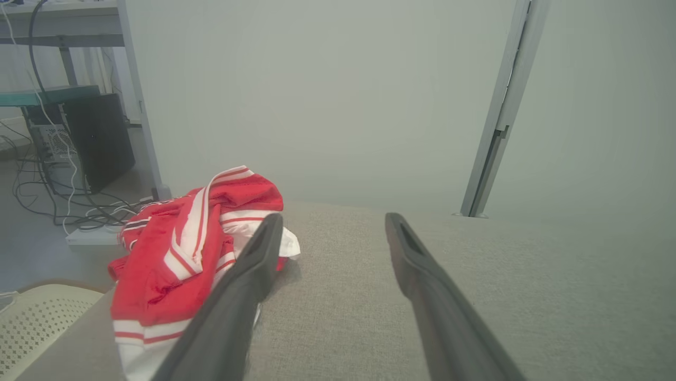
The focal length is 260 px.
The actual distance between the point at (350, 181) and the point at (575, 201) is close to 0.626 meters.
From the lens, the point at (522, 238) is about 0.405 meters away.
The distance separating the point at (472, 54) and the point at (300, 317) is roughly 0.665 meters.
